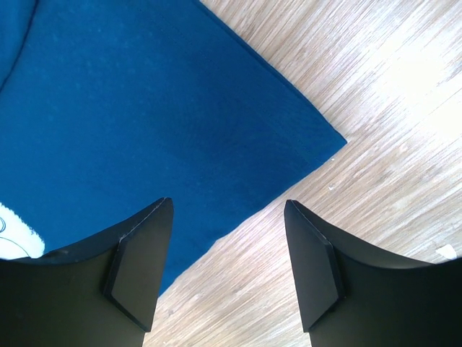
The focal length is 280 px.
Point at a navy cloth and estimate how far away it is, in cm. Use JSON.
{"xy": [135, 101], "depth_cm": 20.5}
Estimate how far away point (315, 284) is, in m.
0.096
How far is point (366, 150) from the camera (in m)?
0.177
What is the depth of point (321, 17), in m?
0.157
